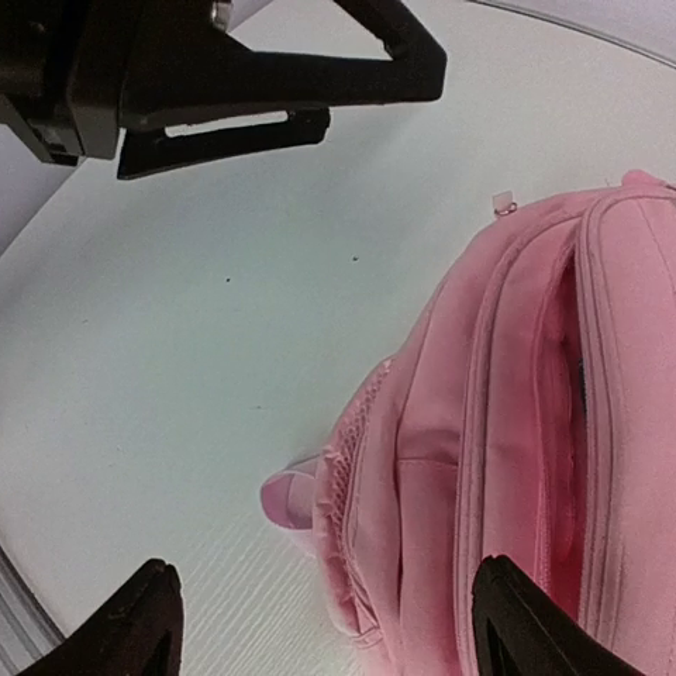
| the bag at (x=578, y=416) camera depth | 0.17 meters. |
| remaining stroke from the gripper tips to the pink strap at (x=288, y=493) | 0.13 meters. |
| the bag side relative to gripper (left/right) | Right. |
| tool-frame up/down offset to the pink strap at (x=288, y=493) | Down: 0.11 meters. |
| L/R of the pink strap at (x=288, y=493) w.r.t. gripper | Left. |
